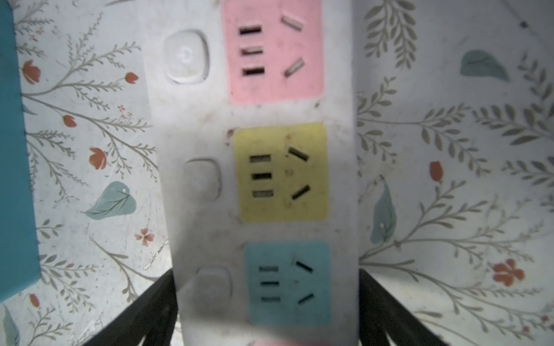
The white power strip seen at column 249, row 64, left or right of the fingertips, and how much? Answer in a sentence. To be in line with the white power strip, the fingertips should slide 0.2 inches to the left.
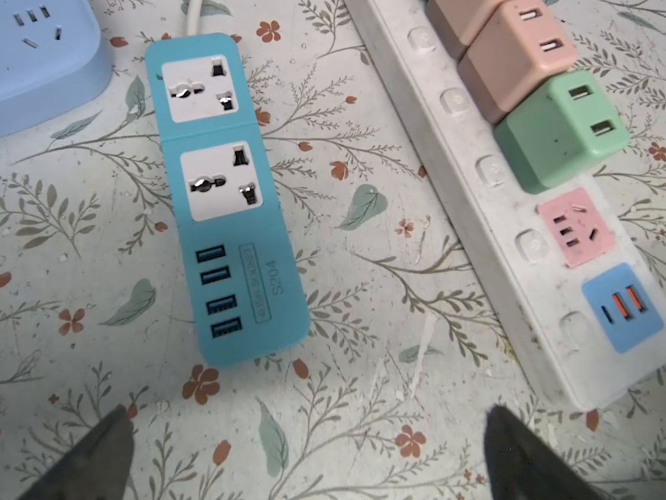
The white power strip seen at column 576, row 370, left or right of the fingertips, and how much? Answer in a sentence. To be in line with the white power strip seen at column 576, row 370, the fingertips should slide 5.1 inches to the right.
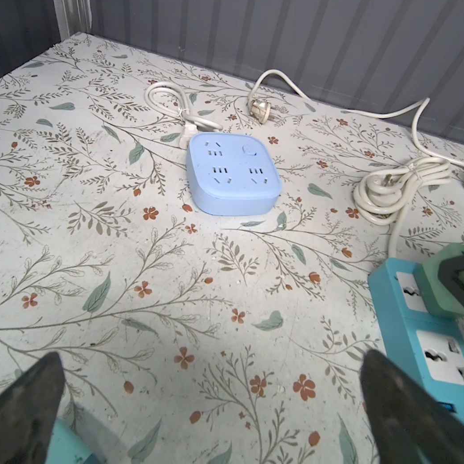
The light-blue square socket block seen at column 232, row 176, left or right of the fingertips, and how much? Answer in a sentence. To be in line with the light-blue square socket block seen at column 232, row 176, the fingertips should slide 1.0 inches to the right.
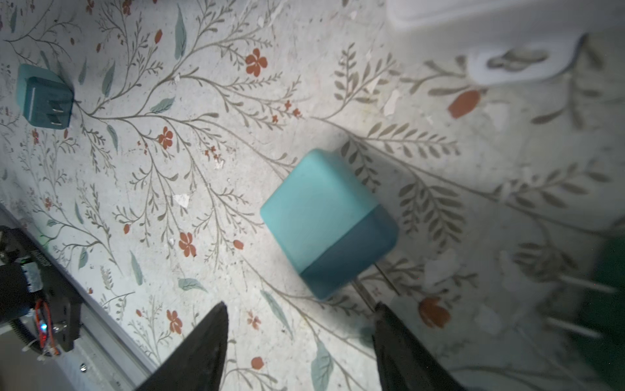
The teal charger seen at column 313, row 230, left or right of the fingertips, and how much? Answer in a sentence. To be in line with the teal charger seen at column 313, row 230, the fingertips should slide 0.2 inches to the right.
